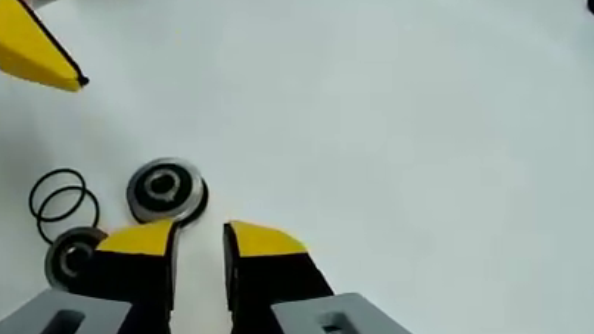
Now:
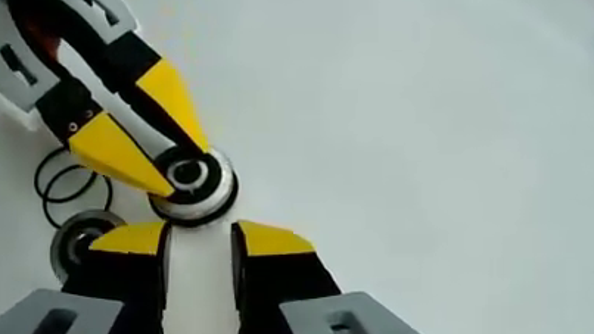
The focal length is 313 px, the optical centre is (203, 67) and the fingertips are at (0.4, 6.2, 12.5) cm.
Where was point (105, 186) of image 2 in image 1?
[93, 205]
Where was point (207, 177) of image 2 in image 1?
[179, 186]
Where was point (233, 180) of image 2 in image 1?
[203, 189]
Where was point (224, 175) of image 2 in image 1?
[195, 185]
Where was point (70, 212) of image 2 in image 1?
[61, 230]
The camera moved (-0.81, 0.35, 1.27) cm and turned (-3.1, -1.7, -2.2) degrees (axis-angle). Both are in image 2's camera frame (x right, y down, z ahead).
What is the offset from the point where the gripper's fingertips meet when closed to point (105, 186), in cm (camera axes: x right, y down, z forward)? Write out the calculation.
Match in image 1: (93, 205)
Lens distortion: too large to triangulate
Depth: about 15.8 cm
Right of the camera: about -5.4 cm
Down from the camera: about 6.5 cm
From the fingertips = (right, down, depth) - fingertips = (-5.4, 6.5, 15.8) - (0.4, 6.2, 12.5) = (-5.8, 0.3, 3.3) cm
If I closed now, would that point be between the fingertips? no
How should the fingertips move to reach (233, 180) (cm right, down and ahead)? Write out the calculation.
Match in image 1: (203, 189)
Lens distortion: too large to triangulate
Depth: about 14.1 cm
Right of the camera: about 1.4 cm
Down from the camera: about 5.3 cm
From the fingertips = (right, down, depth) - fingertips = (1.4, 5.3, 14.1) - (0.4, 6.2, 12.5) = (1.0, -0.9, 1.6) cm
If I closed now, would that point be between the fingertips? no
